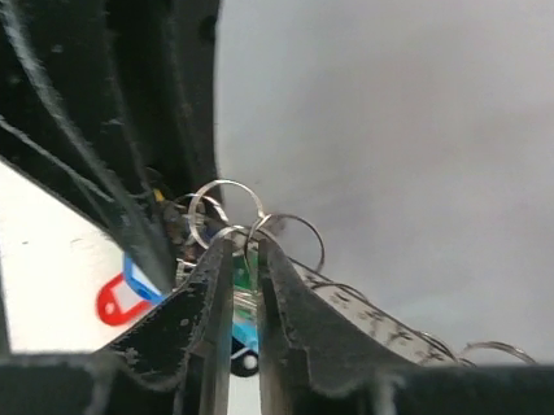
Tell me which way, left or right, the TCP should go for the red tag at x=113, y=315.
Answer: Left.
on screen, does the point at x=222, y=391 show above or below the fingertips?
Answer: Below.
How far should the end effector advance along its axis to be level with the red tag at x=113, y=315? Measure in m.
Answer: Approx. 0.04 m.
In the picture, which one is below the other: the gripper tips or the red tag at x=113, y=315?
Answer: The red tag at x=113, y=315.
